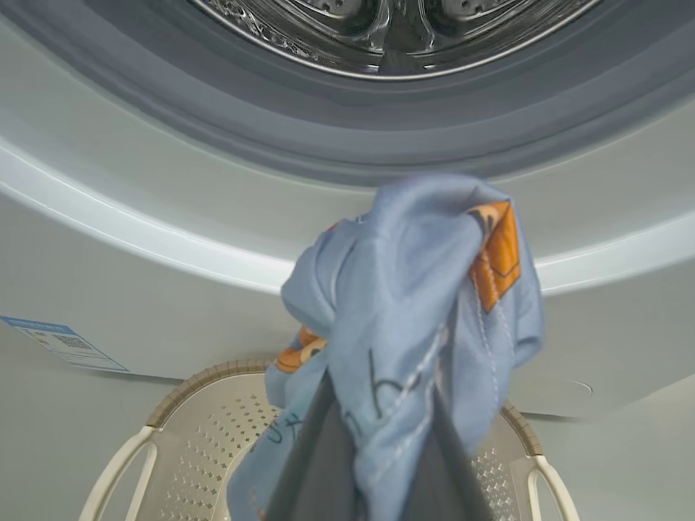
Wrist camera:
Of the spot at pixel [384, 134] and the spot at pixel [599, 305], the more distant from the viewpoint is the spot at pixel [599, 305].
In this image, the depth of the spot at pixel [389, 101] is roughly 5.8 in.
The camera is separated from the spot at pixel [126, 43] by 5.3 in.
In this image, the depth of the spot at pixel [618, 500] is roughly 13.0 in.
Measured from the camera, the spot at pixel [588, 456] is 14.0 in away.
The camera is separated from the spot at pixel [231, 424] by 10.9 in.
